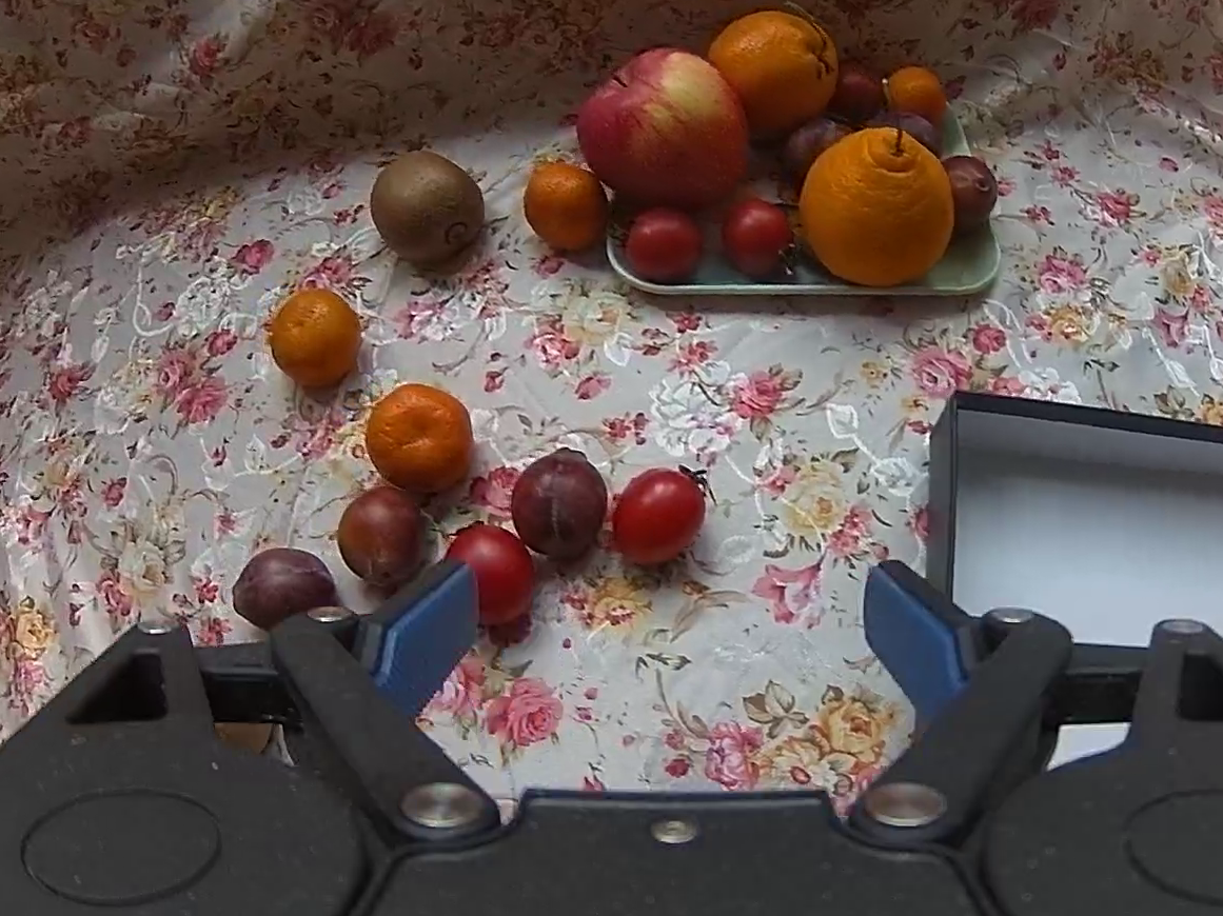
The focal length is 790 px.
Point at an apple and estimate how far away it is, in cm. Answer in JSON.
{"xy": [661, 134], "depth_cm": 32.0}
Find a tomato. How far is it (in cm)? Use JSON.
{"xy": [655, 519], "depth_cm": 27.6}
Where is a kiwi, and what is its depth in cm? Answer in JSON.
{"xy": [427, 205], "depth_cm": 34.1}
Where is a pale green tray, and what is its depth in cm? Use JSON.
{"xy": [971, 262], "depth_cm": 35.9}
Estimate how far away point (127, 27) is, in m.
0.347
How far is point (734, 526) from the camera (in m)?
0.302
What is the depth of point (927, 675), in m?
0.109
